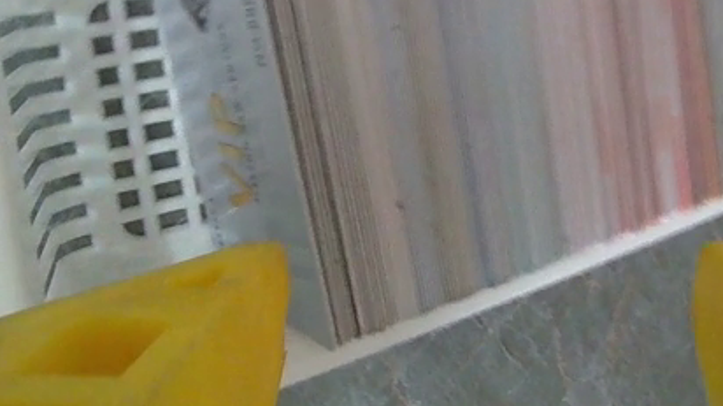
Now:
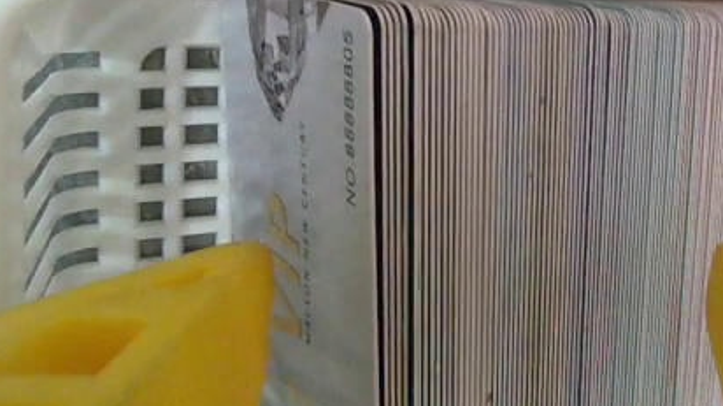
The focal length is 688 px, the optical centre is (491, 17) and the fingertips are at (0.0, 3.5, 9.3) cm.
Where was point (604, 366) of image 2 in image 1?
[491, 170]
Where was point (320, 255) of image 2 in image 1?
[250, 120]
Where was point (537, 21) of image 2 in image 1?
out of view
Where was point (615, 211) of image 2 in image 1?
[475, 48]
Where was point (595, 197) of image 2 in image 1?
[456, 38]
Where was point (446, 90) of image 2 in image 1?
out of view
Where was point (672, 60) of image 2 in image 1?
out of view
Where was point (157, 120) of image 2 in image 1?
[110, 62]
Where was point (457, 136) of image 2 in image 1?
[331, 0]
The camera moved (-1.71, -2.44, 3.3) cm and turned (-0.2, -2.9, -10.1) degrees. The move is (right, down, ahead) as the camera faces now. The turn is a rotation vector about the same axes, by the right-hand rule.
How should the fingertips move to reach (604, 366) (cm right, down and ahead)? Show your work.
Same point in image 1: (491, 170)
Lens distortion: small
With the camera's turn undone = (491, 170) rotated by (0.2, 2.9, 10.1) degrees = (499, 168)
Parallax in y = 168 - 366 = -198 px
Pixels from centre = 168 - 17 = 151 px
Depth = (focal length * move down - pixels from centre * move ahead) / parallax = (688 * (-2.44) - 151 * 3.3) / (-198) = (-1678.72 - 498.3) / (-198) = -2177.02 / (-198) = 11.0 cm
Right of the camera = (x - centre x) * depth / focal length = (604 - 491) * 11.0 / 688 = 1.8 cm
Down from the camera = (y - centre y) * depth / focal length = (366 - 17) * 11.0 / 688 = 5.6 cm
From the fingertips = (right, down, depth) - fingertips = (1.8, 5.6, 11.0) - (0.0, 3.5, 9.3) = (1.8, 2.1, 1.7) cm
Is that point where the fingertips would close? no
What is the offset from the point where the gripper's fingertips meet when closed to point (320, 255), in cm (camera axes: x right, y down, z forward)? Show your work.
Same point in image 1: (250, 120)
Lens distortion: small
With the camera's turn undone = (250, 120) rotated by (0.2, 2.9, 10.1) degrees = (275, 76)
Parallax in y = 76 - 255 = -179 px
Pixels from centre = 76 - 17 = 59 px
Depth = (focal length * move down - pixels from centre * move ahead) / parallax = (688 * (-2.44) - 59 * 3.3) / (-179) = (-1678.72 - 194.7) / (-179) = -1873.42 / (-179) = 10.5 cm
Right of the camera = (x - centre x) * depth / focal length = (320 - 491) * 10.5 / 688 = -2.6 cm
Down from the camera = (y - centre y) * depth / focal length = (255 - 17) * 10.5 / 688 = 3.6 cm
From the fingertips = (right, down, depth) - fingertips = (-2.6, 3.6, 10.5) - (0.0, 3.5, 9.3) = (-2.6, 0.1, 1.2) cm
Is that point where the fingertips would close? maybe
